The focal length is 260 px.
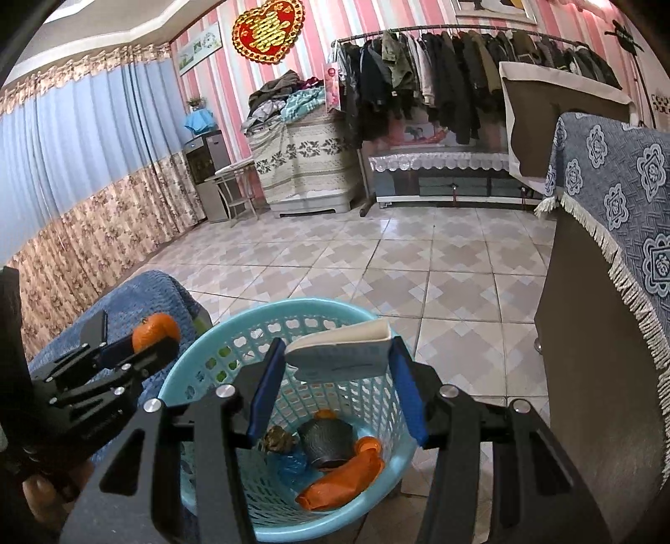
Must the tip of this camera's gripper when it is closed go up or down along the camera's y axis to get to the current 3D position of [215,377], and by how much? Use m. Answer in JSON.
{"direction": "down", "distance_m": 0.086}

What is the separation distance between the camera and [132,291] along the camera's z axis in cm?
41.7

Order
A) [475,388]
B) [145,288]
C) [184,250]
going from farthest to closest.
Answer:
[184,250]
[475,388]
[145,288]

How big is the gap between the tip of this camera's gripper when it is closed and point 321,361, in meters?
0.014

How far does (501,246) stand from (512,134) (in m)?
0.640

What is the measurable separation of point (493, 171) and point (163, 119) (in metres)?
3.315

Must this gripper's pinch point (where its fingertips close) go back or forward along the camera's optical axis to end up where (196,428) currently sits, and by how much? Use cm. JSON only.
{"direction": "back", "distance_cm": 7.3}

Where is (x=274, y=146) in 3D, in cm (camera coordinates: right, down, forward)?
(-48.8, -100.4, 180.2)

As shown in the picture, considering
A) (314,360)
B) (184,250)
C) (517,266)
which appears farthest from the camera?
(184,250)

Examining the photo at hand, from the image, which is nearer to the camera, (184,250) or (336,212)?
(336,212)

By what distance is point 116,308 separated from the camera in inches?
14.83

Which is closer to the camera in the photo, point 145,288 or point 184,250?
point 145,288

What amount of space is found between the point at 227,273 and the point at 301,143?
1073mm

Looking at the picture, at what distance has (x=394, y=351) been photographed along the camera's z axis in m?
0.112

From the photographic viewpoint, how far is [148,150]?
2002mm

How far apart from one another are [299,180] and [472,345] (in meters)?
1.687

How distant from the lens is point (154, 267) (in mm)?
2064

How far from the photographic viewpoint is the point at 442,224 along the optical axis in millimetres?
1486

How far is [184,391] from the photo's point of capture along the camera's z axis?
222 millimetres

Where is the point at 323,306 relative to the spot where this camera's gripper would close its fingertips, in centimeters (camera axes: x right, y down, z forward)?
(-1.5, -0.2, 15.1)

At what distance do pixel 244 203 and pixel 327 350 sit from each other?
108.88 inches

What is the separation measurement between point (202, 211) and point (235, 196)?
0.640 metres

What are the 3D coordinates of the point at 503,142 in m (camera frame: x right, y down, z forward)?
(1.295, -1.023, 1.501)

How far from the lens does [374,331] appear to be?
4.60 inches

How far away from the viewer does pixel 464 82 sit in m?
1.063

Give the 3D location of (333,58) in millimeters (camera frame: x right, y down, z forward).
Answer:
(-19, -1501, 1324)

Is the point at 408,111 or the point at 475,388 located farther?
the point at 408,111
